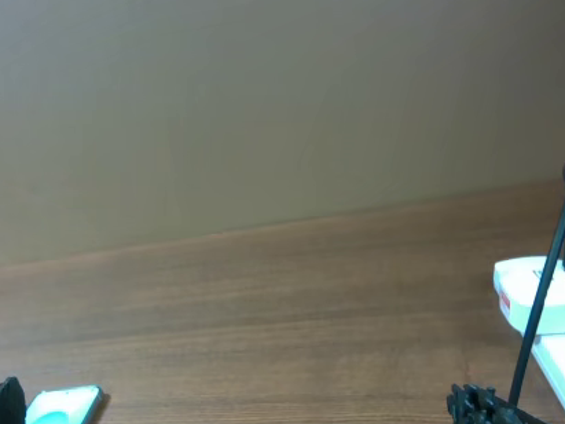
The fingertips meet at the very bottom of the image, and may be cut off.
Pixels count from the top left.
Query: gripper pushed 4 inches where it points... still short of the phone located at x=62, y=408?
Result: Yes
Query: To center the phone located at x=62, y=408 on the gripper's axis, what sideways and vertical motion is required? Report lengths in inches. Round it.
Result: 6 inches left; 8 inches down
